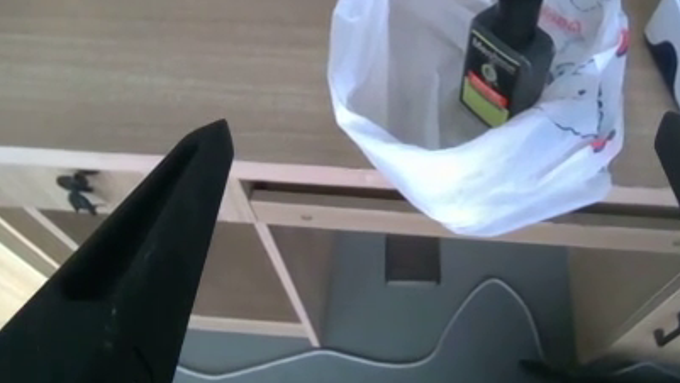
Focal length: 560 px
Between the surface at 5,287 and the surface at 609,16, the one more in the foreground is the surface at 609,16.
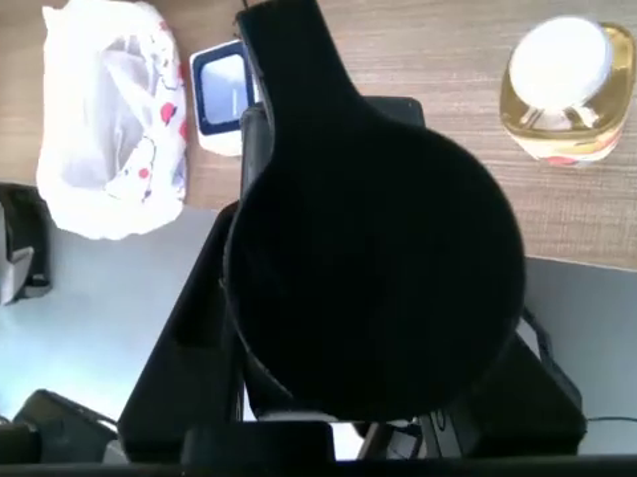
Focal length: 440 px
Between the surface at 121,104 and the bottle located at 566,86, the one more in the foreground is the bottle located at 566,86.
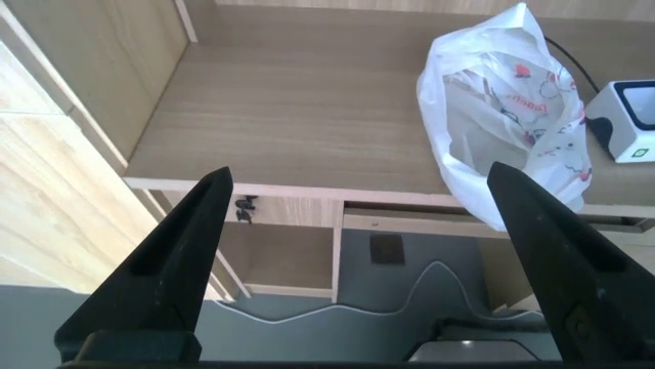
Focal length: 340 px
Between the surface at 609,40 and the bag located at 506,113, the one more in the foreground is the bag located at 506,113.
